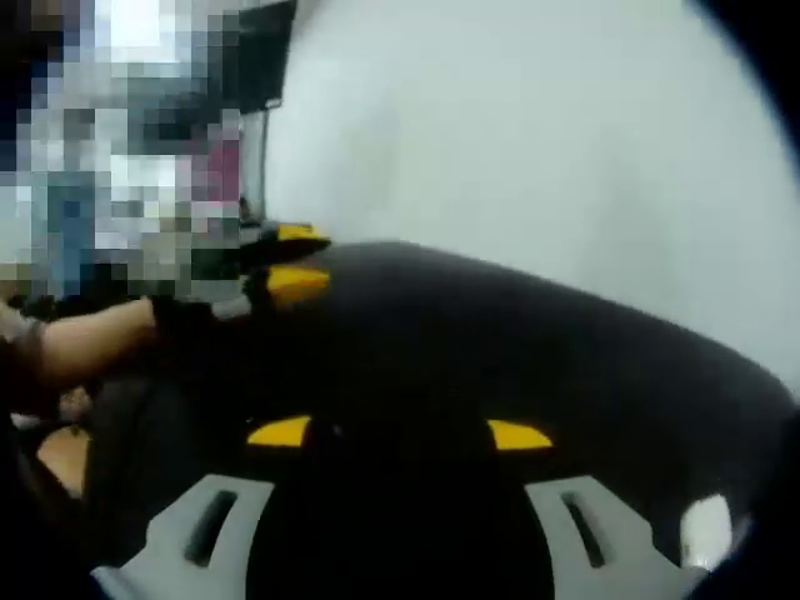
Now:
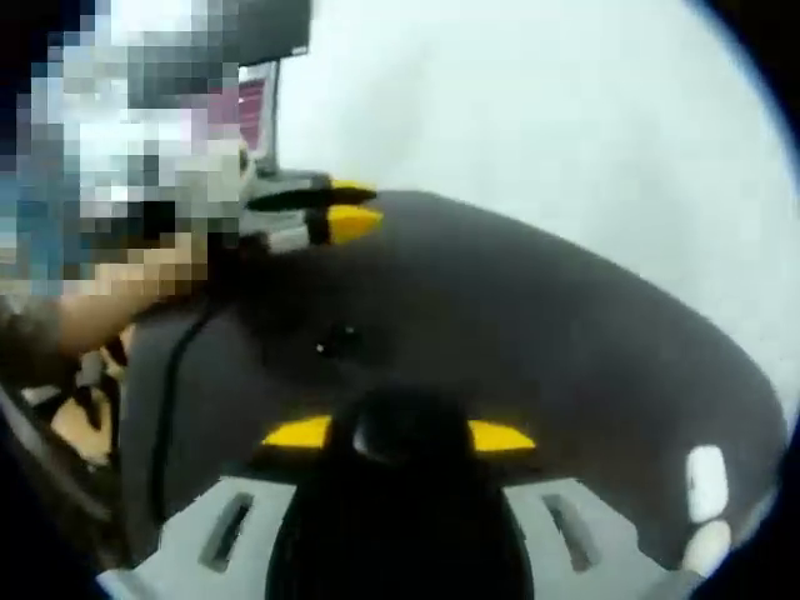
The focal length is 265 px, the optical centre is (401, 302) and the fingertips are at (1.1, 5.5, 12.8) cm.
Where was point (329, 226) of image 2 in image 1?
[269, 295]
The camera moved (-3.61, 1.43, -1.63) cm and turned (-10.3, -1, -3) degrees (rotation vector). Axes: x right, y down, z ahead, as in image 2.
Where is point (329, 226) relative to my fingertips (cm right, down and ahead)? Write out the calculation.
In image 1: (269, 295)
Lens distortion: too large to triangulate
Depth by eye ≈ 20.8 cm
Right of the camera ≈ -5.9 cm
Down from the camera ≈ -6.3 cm
Offset = (right, down, depth) - fingertips = (-5.9, -6.3, 20.8) - (1.1, 5.5, 12.8) = (-7.0, -11.8, 8.0) cm
Between the fingers? no
